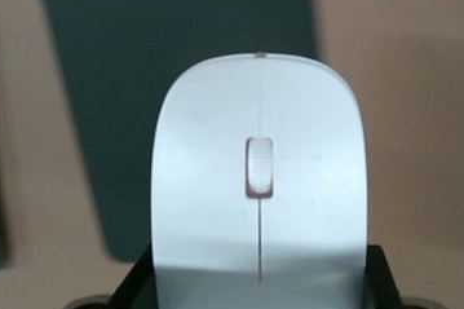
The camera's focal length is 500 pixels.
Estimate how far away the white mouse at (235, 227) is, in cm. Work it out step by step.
True span: about 5.5 cm
Opposite edges: (151, 227), (366, 227)
Span in pixels = 366 - 151 = 215 px
Distance = focal length * true span / span in pixels = 500 * 5.5 / 215 = 12.8 cm
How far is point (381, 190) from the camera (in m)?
0.284
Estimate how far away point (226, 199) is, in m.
0.127
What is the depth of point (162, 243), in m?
0.129
